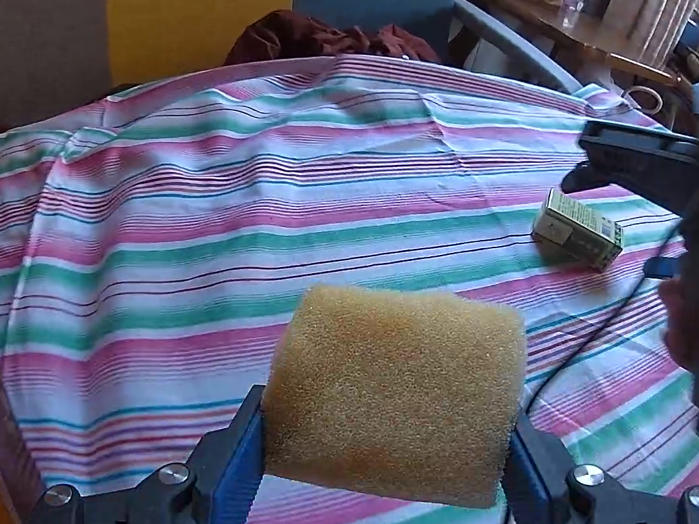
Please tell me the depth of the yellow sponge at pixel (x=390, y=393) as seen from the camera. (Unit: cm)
9.8 cm

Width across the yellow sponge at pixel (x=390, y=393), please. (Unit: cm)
6.1 cm

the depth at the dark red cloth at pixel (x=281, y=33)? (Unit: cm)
50.2 cm

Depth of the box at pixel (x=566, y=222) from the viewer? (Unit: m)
0.289 m

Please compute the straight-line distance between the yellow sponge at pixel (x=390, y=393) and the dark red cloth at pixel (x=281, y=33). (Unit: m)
0.571 m

